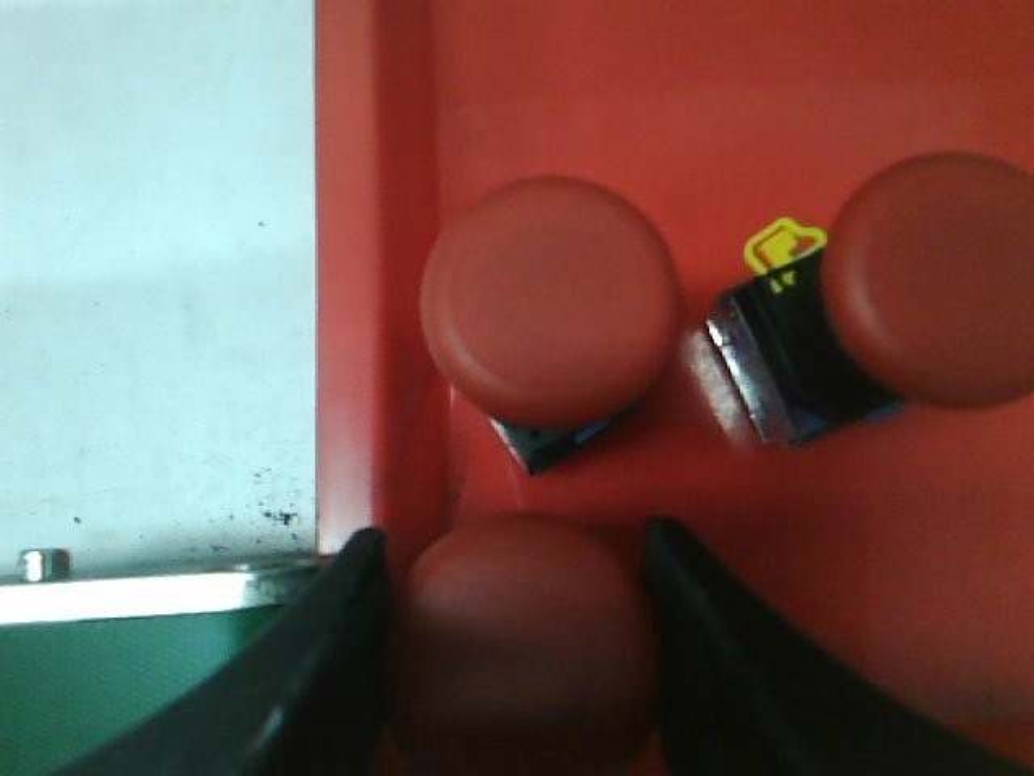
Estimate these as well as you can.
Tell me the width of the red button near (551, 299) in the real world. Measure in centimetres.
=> 3.7 cm
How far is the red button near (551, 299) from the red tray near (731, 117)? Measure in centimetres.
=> 11.3 cm
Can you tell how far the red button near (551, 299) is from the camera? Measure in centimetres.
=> 11.5 cm
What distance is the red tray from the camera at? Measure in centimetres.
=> 20.2 cm
